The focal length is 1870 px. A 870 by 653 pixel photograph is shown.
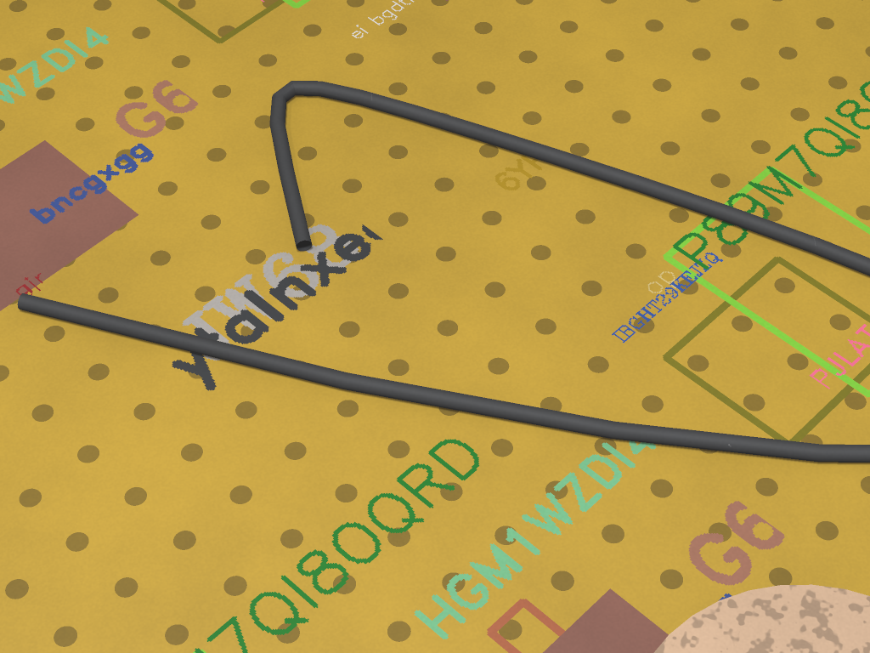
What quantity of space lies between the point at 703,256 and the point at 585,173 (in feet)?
0.138

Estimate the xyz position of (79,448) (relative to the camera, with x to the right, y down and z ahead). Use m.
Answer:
(-0.088, 0.030, 0.463)

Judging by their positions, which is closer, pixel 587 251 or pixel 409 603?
pixel 409 603

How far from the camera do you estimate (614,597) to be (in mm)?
436

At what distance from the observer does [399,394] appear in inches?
18.47

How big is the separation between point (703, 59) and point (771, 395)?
0.124 meters

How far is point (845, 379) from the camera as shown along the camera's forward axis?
1.560 ft

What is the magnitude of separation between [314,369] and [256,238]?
52 mm

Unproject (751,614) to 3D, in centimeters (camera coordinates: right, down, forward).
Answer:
(7.2, 6.6, 42.8)

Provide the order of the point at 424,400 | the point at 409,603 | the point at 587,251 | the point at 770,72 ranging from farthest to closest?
1. the point at 770,72
2. the point at 587,251
3. the point at 424,400
4. the point at 409,603

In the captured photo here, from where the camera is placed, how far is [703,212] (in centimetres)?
50.9

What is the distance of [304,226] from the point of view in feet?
1.654

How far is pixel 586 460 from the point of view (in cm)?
46.0

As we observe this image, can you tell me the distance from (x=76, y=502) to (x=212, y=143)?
124 millimetres

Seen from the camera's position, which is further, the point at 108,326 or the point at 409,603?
the point at 108,326

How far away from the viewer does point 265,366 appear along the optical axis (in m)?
0.475

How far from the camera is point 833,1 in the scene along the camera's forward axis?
0.566 meters

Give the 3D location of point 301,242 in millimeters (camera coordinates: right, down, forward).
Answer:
(-36, -23, 506)

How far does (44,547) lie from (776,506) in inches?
6.92

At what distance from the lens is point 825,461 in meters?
0.458

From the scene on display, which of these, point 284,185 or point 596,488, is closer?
point 596,488

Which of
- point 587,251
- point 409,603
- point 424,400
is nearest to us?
point 409,603

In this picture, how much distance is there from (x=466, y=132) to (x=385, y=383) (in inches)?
3.64
